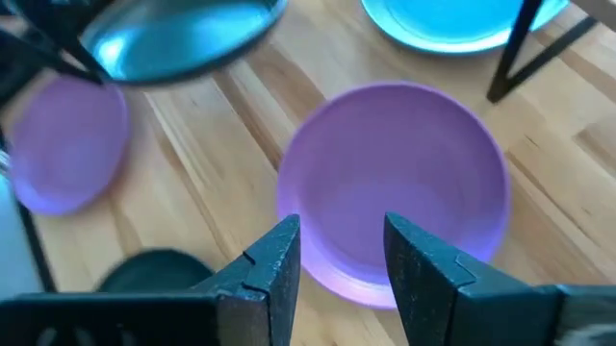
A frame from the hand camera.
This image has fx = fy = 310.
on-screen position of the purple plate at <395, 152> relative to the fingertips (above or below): Above.
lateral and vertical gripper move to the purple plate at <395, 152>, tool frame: Right: 6.6 centimetres; down: 3.0 centimetres.
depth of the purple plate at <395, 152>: 29.9 centimetres.
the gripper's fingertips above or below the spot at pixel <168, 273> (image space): Above.
